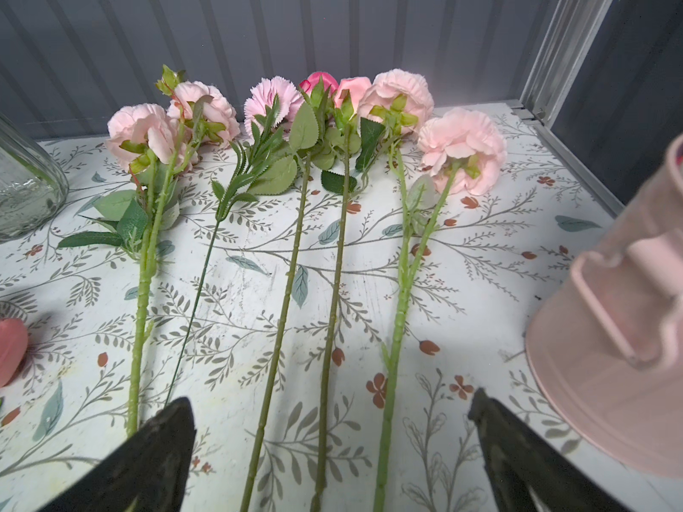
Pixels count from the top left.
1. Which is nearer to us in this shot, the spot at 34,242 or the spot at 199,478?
the spot at 199,478
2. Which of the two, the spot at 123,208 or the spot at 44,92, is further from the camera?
the spot at 44,92
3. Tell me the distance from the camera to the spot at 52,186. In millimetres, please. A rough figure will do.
284 millimetres
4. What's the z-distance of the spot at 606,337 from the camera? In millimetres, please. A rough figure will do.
121 millimetres
